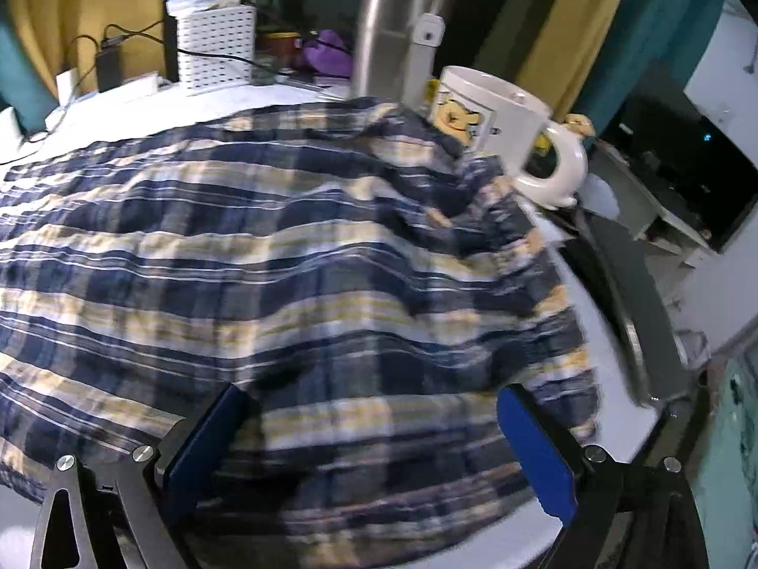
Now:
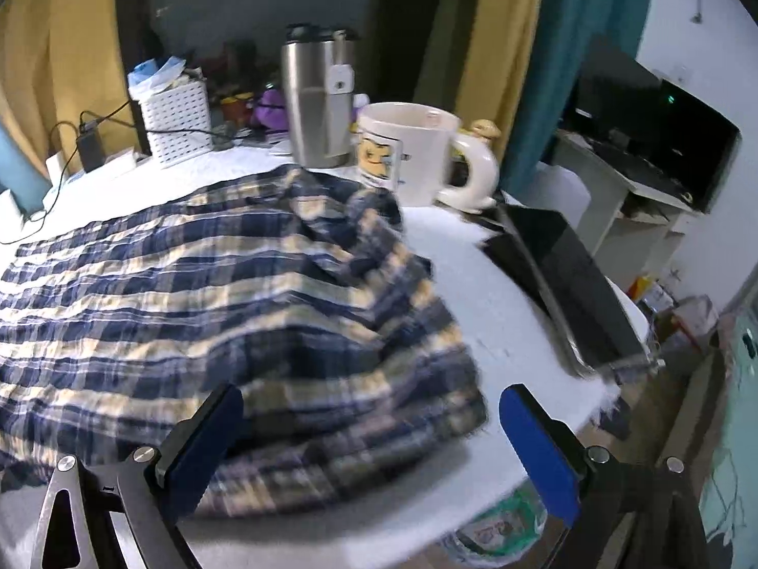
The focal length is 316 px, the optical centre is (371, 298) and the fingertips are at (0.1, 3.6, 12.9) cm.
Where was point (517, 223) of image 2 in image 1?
[593, 230]
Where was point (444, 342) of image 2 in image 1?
[571, 365]
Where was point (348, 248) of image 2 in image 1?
[452, 216]
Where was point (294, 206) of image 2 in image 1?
[380, 148]
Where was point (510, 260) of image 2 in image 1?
[588, 270]
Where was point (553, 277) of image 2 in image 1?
[627, 297]
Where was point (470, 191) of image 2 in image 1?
[553, 185]
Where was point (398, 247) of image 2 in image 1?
[533, 232]
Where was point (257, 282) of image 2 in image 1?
[313, 234]
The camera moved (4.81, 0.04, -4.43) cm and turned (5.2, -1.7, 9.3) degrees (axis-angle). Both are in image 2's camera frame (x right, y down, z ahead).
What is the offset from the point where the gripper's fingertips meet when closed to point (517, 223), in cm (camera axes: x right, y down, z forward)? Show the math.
Match in image 1: (593, 230)
Lens distortion: too large to triangulate
Estimated depth ≈ 24.5 cm
Right of the camera ≈ 12.6 cm
Down from the camera ≈ -6.5 cm
Offset = (right, down, depth) − fingertips = (12.6, -6.5, 24.5) − (0.1, 3.6, 12.9) = (12.5, -10.1, 11.6) cm
Between the fingers? no
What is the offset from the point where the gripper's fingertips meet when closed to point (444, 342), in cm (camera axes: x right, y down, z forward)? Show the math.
Match in image 1: (571, 365)
Lens distortion: too large to triangulate
Estimated depth ≈ 13.7 cm
Right of the camera = (x − centre x) × depth / focal length = (444 − 371) × 13.7 / 316 = 3.2 cm
Down from the camera = (y − centre y) × depth / focal length = (342 − 298) × 13.7 / 316 = 1.9 cm
Offset = (right, down, depth) − fingertips = (3.2, 1.9, 13.7) − (0.1, 3.6, 12.9) = (3.1, -1.7, 0.8) cm
Between the fingers? maybe
